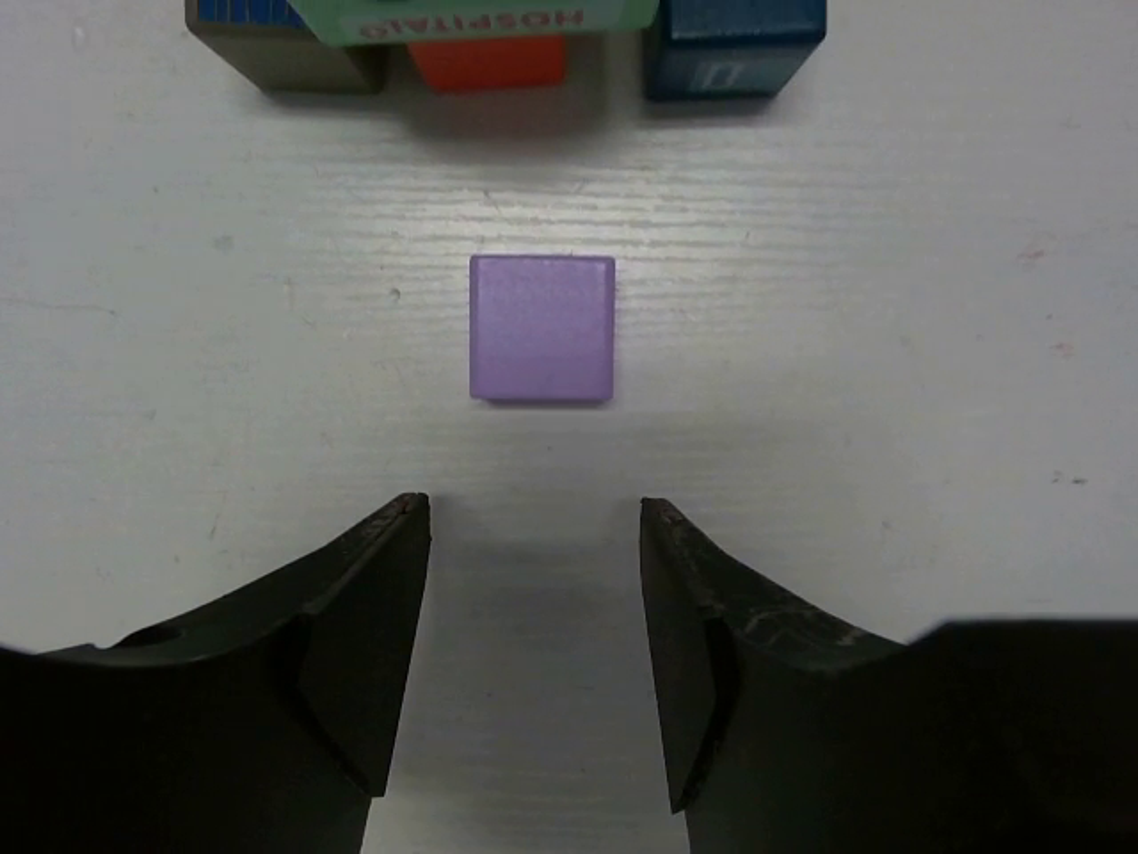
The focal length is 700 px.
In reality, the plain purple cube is 0.029 metres wide.
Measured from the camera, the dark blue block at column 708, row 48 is 0.126 metres away.
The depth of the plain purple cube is 0.143 metres.
